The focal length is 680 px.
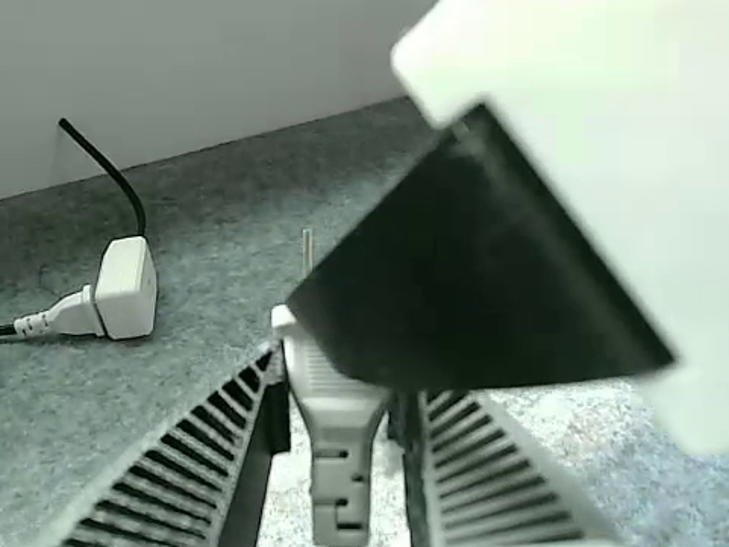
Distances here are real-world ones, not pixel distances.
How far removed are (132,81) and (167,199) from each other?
80 millimetres

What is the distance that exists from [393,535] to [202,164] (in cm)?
32.3

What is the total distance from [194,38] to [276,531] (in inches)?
13.17

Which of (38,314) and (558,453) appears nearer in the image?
(558,453)

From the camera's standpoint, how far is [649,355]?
0.229 feet

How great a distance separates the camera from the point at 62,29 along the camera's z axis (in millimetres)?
399

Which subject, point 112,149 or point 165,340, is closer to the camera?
point 165,340

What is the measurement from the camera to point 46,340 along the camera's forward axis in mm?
324

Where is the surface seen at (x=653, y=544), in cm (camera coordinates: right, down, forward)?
(10.8, 10.1, 26.2)

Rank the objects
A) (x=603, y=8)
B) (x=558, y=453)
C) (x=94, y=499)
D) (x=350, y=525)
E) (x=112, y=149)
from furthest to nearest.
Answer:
(x=112, y=149) > (x=558, y=453) > (x=350, y=525) > (x=94, y=499) > (x=603, y=8)

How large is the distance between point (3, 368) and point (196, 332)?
0.09 metres

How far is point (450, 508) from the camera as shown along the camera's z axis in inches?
3.43

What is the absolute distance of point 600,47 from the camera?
64mm

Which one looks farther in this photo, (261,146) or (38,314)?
(261,146)

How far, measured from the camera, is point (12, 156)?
16.44 inches

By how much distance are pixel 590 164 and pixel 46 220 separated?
416 mm

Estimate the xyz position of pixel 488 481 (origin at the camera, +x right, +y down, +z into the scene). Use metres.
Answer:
(0.016, 0.027, 0.091)

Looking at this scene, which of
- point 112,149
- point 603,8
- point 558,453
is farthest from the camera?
point 112,149

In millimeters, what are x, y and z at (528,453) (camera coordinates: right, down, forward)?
(22, 25, 95)

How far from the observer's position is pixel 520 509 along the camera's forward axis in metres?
0.09

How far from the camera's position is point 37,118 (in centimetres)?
41.6

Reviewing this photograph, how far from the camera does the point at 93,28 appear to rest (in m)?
0.41
